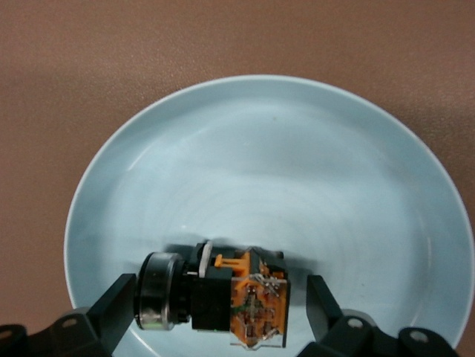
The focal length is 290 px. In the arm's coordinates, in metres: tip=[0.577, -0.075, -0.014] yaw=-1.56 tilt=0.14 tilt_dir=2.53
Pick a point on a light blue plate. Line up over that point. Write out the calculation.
Light blue plate: at (260, 164)
Spot straight below the gripper: (221, 290)
Error right in the image ≈ 0.023 m
Error up in the image ≈ 0.074 m
Image right, in the arm's axes = (cos(yaw), sin(yaw)) = (cos(-1.56), sin(-1.56)) = (0.011, -1.000)
Image up, in the arm's axes = (-sin(yaw), cos(yaw)) = (1.000, 0.011)
Move = error right × image right + error up × image up = 0.023 × (0.011, -1.000) + 0.074 × (1.000, 0.011) = (0.074, -0.022) m
New position = tip + move = (0.577, -0.075) + (0.074, -0.022) = (0.651, -0.097) m
Distance to move = √(0.074² + (-0.022)²) = 0.077 m
Lined up already (within 0.02 m)? 0.077 ≥ 0.02, so no
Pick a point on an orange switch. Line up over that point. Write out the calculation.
Orange switch: at (223, 298)
Spot straight below the gripper: (221, 290)
Error right in the image ≈ 0.007 m
Error up in the image ≈ 0.021 m, ignoring height (the point only appears below the landing spot because of the viewpoint)
Image right, in the arm's axes = (cos(yaw), sin(yaw)) = (cos(-1.56), sin(-1.56)) = (0.011, -1.000)
Image up, in the arm's axes = (-sin(yaw), cos(yaw)) = (1.000, 0.011)
Move = error right × image right + error up × image up = 0.007 × (0.011, -1.000) + 0.021 × (1.000, 0.011) = (0.021, -0.007) m
New position = tip + move = (0.577, -0.075) + (0.021, -0.007) = (0.598, -0.082) m
Distance to move = √(0.021² + (-0.007)²) = 0.022 m
Lined up already (within 0.02 m)? 0.022 ≥ 0.02, so no
